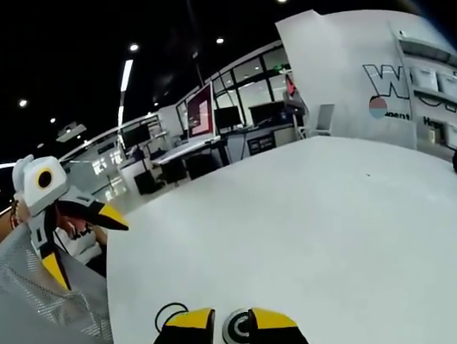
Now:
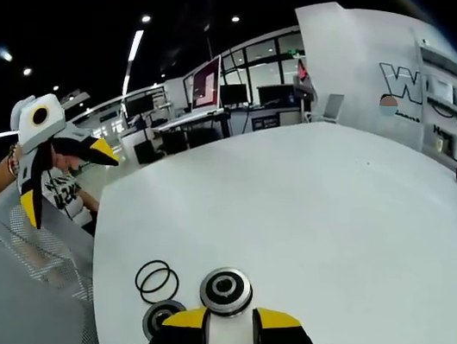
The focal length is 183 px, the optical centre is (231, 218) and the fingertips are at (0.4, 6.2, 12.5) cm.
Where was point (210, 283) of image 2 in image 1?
[231, 323]
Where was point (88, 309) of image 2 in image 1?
out of view
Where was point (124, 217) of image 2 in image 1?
[135, 257]
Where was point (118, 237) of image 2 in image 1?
[131, 278]
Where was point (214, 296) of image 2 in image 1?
[234, 335]
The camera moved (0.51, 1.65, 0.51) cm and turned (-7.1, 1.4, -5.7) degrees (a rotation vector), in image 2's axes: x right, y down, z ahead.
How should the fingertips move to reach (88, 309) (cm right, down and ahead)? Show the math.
Match in image 1: out of view, so can't triangulate
Estimated depth ≈ 15.4 cm
Right of the camera ≈ -17.8 cm
Down from the camera ≈ 11.3 cm
From the fingertips = (right, down, depth) - fingertips = (-17.8, 11.3, 15.4) - (0.4, 6.2, 12.5) = (-18.2, 5.1, 2.9) cm
Between the fingers? no
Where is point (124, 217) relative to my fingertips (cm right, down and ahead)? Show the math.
Match in image 1: (135, 257)
Lens distortion: too large to triangulate
Estimated depth ≈ 28.9 cm
Right of the camera ≈ -19.3 cm
Down from the camera ≈ -0.3 cm
From the fingertips = (right, down, depth) - fingertips = (-19.3, -0.3, 28.9) - (0.4, 6.2, 12.5) = (-19.7, -6.5, 16.4) cm
Between the fingers? no
